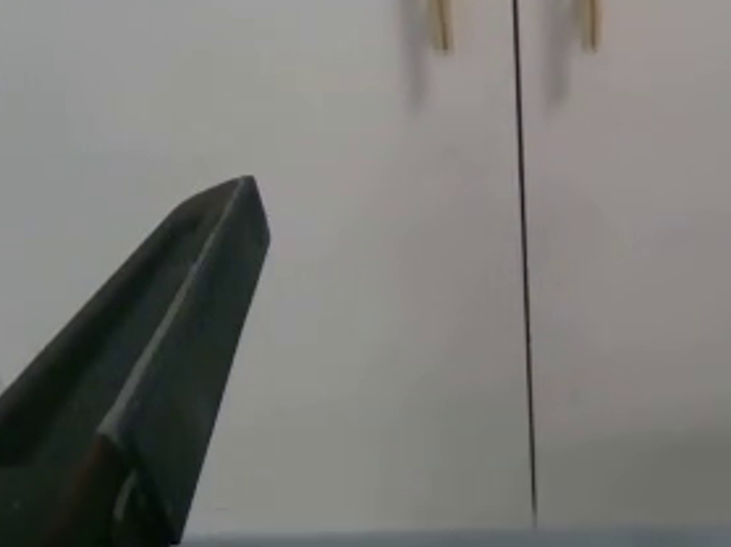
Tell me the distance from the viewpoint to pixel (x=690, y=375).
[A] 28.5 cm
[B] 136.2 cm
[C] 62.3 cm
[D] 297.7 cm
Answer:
[C]
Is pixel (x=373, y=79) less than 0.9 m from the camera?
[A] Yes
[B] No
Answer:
[A]
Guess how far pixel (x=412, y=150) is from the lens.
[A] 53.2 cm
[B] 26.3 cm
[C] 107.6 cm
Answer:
[A]
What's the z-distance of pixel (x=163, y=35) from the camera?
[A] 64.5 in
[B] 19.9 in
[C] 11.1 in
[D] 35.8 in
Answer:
[B]
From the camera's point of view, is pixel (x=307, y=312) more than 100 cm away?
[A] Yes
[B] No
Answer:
[B]
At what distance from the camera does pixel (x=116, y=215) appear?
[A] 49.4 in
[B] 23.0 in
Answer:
[B]
